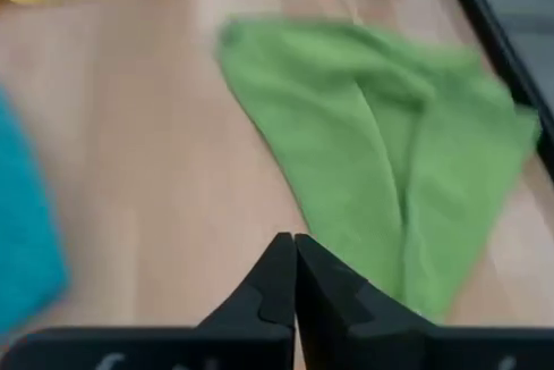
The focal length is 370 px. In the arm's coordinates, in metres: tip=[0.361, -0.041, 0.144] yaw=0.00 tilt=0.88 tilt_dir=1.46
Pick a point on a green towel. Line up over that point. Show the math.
Green towel: at (400, 135)
Spot straight below the gripper: (247, 334)
Error right in the image ≈ 0.130 m
Error up in the image ≈ 0.169 m
Image right, in the arm's axes = (cos(yaw), sin(yaw)) = (cos(0.00), sin(0.00)) = (1.000, 0.000)
Image up, in the arm's axes = (-sin(yaw), cos(yaw)) = (0.000, 1.000)
Move = error right × image right + error up × image up = 0.130 × (1.000, 0.000) + 0.169 × (0.000, 1.000) = (0.130, 0.169) m
New position = tip + move = (0.361, -0.041) + (0.130, 0.169) = (0.491, 0.128) m
Length of the move = √(0.130² + 0.169²) = 0.213 m
Already lined up (within 0.02 m)? 0.213 ≥ 0.02, so no
